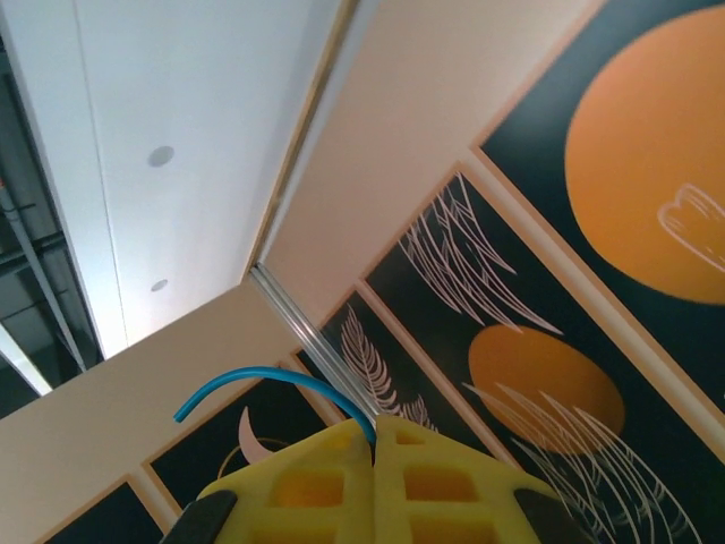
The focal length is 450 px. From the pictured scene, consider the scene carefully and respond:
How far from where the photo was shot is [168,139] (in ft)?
6.917

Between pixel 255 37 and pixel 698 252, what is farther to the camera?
pixel 255 37

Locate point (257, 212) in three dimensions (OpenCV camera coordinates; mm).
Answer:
(-776, -477, 3325)

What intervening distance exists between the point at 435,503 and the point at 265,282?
3.268 feet

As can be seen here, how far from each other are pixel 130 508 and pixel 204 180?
2.107 meters

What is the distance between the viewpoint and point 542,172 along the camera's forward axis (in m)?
0.491

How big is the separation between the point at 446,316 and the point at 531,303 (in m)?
0.155

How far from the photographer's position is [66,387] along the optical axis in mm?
798

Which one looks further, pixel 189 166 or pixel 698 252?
pixel 189 166

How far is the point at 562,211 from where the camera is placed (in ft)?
1.628

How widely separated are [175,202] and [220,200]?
0.348 m

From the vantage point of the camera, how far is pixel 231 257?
3663 millimetres

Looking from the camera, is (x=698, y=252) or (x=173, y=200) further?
(x=173, y=200)

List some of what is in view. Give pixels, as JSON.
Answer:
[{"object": "thin blue wire", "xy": [267, 373]}]

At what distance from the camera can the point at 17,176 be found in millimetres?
2637

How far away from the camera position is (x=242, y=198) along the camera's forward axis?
3018mm

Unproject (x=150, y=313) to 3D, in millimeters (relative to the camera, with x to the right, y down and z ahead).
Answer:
(-1676, 289, 3520)

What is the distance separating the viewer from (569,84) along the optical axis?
43.0 centimetres
